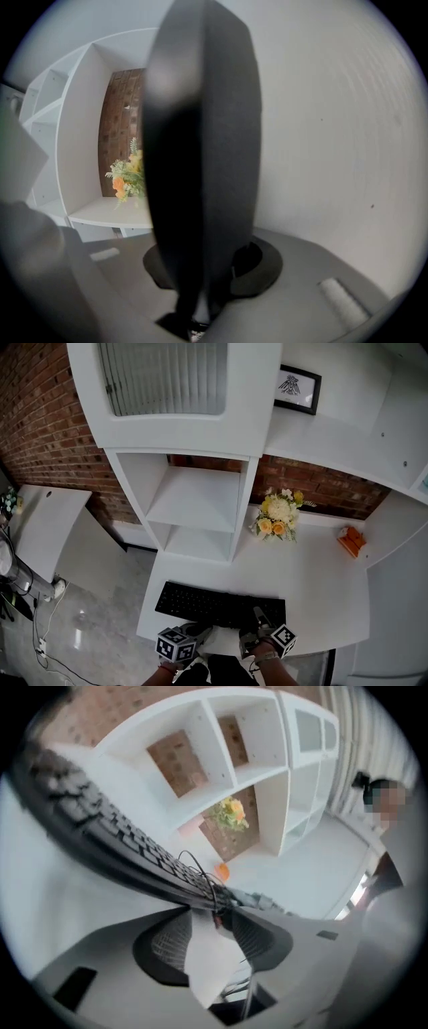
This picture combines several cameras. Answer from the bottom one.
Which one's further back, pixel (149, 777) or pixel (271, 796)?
Pixel (271, 796)
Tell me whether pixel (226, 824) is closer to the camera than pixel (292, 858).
Yes
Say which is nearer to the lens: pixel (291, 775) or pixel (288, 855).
Pixel (291, 775)
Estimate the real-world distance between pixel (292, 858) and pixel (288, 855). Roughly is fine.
4 centimeters
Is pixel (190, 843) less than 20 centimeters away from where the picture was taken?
No
